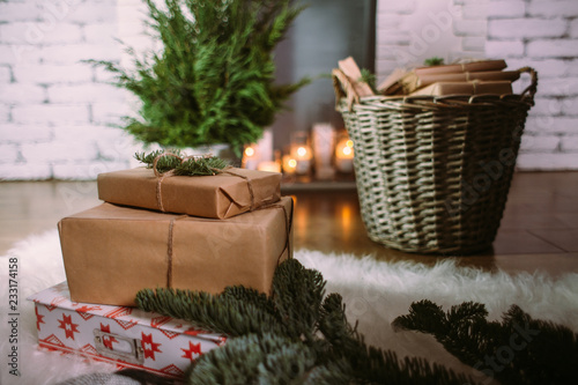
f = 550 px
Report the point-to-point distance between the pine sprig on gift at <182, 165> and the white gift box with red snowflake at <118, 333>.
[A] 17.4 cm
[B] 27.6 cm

B

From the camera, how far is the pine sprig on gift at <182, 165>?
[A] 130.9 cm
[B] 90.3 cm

B

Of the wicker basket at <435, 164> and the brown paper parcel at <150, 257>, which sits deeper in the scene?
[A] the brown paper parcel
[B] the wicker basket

B

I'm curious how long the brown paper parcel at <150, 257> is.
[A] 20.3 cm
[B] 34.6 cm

B

